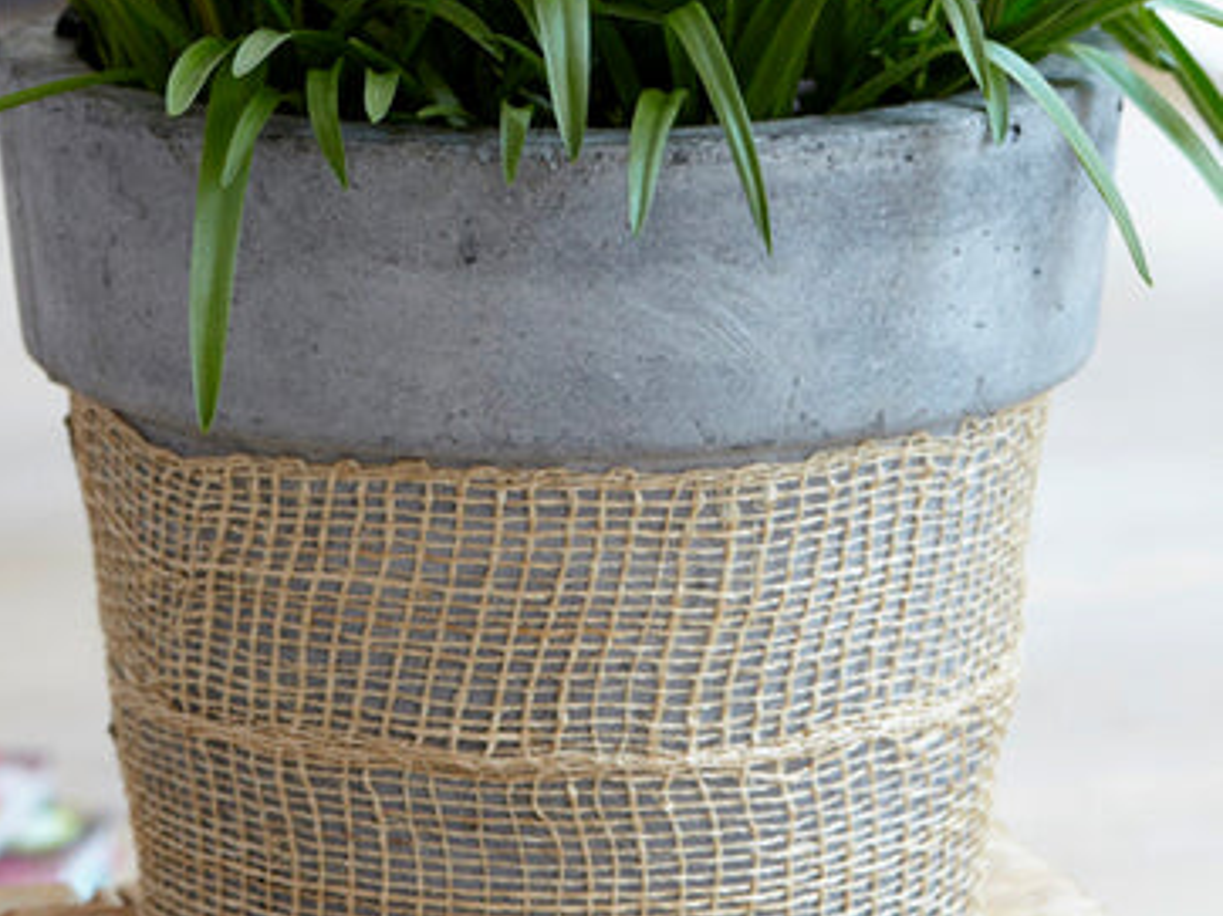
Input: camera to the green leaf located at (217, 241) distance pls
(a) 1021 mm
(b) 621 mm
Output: (a) 1021 mm
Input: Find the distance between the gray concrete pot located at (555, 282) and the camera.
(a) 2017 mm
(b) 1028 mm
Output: (b) 1028 mm
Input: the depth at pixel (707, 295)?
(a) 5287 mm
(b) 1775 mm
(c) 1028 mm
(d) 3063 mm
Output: (c) 1028 mm
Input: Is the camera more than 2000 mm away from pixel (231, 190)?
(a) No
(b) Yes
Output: (a) No
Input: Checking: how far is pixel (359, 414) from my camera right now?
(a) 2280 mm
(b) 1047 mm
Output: (b) 1047 mm
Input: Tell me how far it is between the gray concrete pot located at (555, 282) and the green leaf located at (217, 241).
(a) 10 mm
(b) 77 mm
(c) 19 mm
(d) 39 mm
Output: (b) 77 mm
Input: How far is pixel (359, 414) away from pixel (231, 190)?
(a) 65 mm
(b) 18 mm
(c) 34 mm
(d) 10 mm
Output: (a) 65 mm
